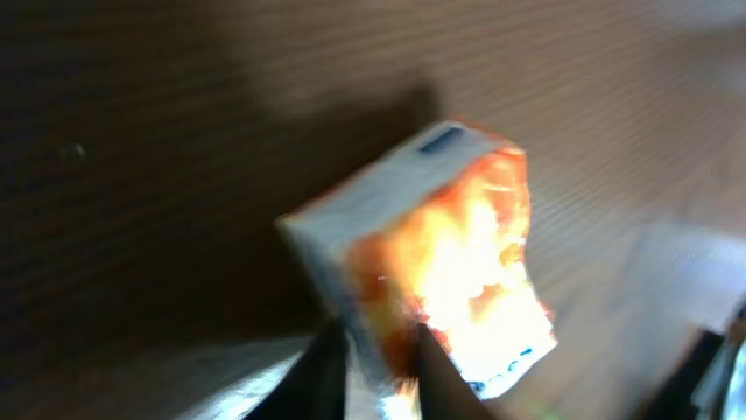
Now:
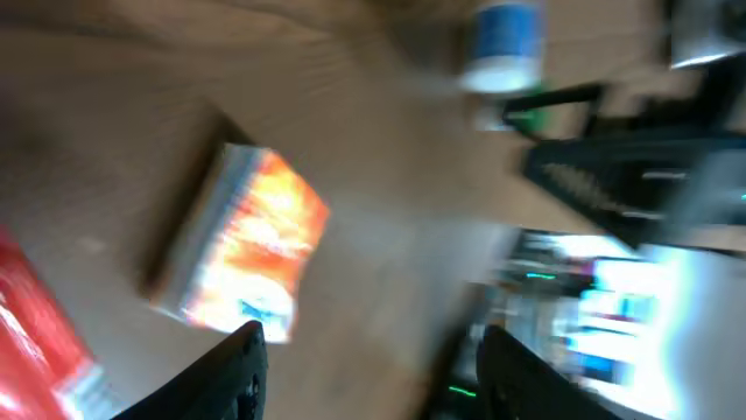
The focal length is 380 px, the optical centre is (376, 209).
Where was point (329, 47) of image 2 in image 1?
out of view
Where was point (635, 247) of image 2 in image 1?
moved
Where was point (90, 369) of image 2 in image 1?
out of view
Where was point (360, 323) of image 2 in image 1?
hidden
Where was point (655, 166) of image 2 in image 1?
out of view
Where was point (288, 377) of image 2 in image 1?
out of view
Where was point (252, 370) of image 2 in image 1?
on the gripper
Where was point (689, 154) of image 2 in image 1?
out of view
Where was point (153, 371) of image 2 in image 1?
out of view
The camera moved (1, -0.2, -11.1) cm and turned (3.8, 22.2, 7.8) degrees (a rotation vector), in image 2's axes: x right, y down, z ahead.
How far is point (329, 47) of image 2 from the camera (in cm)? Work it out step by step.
In image 1: out of view, so can't triangulate
Depth by eye ~ 22.2 cm
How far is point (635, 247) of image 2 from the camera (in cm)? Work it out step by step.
In image 1: it moved, so can't triangulate
Depth by eye ~ 18.0 cm
